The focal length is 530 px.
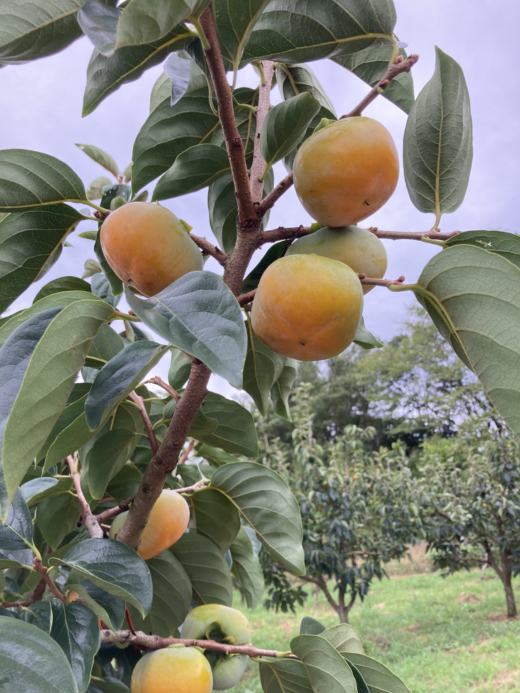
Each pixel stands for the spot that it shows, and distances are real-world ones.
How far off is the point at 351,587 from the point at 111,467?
581 centimetres

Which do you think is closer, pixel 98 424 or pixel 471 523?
pixel 98 424

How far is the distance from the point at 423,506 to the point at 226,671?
6.52 metres

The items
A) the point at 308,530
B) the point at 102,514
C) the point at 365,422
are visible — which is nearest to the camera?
the point at 102,514

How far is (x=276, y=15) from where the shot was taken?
547mm

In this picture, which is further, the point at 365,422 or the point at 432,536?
the point at 365,422

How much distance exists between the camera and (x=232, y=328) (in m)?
0.39

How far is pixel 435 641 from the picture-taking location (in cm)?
552

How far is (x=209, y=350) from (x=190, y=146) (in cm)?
40

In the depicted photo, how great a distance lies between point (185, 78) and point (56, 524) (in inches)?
26.9

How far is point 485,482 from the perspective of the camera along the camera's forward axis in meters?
6.43

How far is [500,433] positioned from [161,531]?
693cm

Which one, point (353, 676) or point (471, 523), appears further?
point (471, 523)

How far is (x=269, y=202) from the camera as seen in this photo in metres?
0.58

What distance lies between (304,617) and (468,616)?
6.73m

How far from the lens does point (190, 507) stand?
90cm

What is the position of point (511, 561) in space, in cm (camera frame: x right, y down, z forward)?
(314, 269, 657)

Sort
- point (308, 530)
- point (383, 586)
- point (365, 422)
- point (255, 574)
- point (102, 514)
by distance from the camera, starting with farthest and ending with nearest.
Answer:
point (365, 422), point (383, 586), point (308, 530), point (255, 574), point (102, 514)

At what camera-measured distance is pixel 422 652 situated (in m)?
5.14

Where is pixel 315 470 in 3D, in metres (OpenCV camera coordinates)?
(0.63, 1.42, 6.02)

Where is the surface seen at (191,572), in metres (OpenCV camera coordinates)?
(-0.11, 0.38, 0.87)

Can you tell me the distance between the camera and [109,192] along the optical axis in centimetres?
96

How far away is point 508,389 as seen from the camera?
1.40 ft
